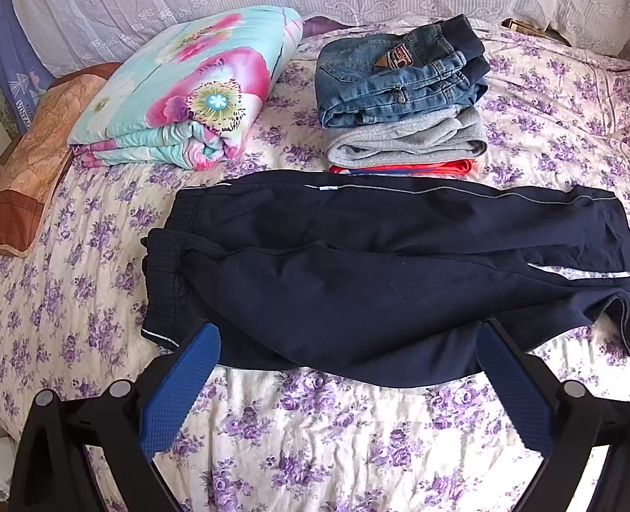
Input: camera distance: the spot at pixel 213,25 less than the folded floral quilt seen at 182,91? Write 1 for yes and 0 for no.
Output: 0
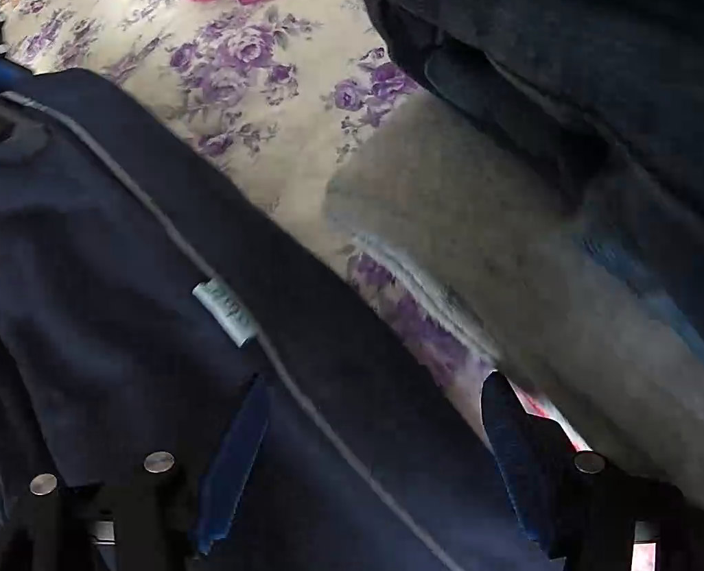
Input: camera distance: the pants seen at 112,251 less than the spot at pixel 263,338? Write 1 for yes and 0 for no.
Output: 0
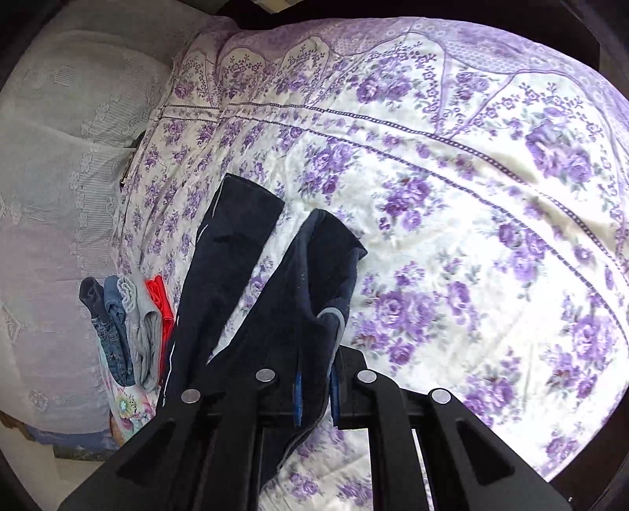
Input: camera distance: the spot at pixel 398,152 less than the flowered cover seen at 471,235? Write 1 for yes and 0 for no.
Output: 0
